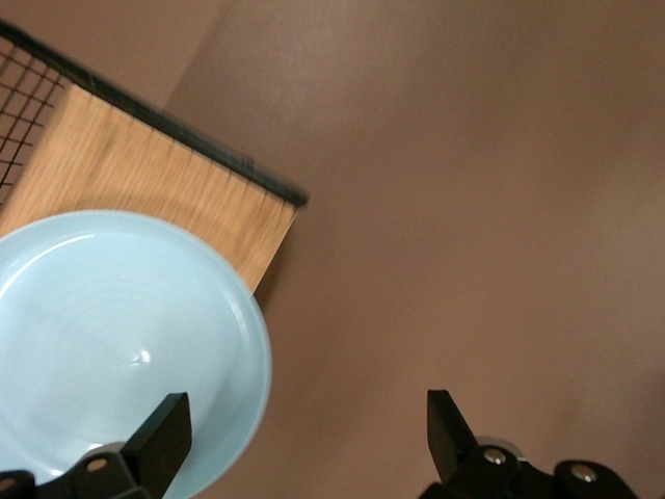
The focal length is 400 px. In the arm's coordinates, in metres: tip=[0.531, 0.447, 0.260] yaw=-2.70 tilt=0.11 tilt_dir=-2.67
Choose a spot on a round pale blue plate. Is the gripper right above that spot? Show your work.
Round pale blue plate: at (123, 312)
Going straight down, the gripper lands at: (296, 280)
Error right in the image ≈ -0.108 m
Error up in the image ≈ 0.015 m (as if seen from straight overhead; perspective puts the point's pixel below the landing spot)
Image right, in the arm's axes = (cos(yaw), sin(yaw)) = (cos(-2.70), sin(-2.70)) = (-0.904, -0.427)
Image up, in the arm's axes = (-sin(yaw), cos(yaw)) = (0.427, -0.904)
Move = error right × image right + error up × image up = -0.108 × (-0.904, -0.427) + 0.015 × (0.427, -0.904) = (0.104, 0.033) m
Target = tip + move = (0.531, 0.447) + (0.104, 0.033) = (0.635, 0.480) m
Length of the move = √(0.104² + 0.033²) = 0.109 m
Lined up (within 0.02 m)? 0.109 ≥ 0.02, so no
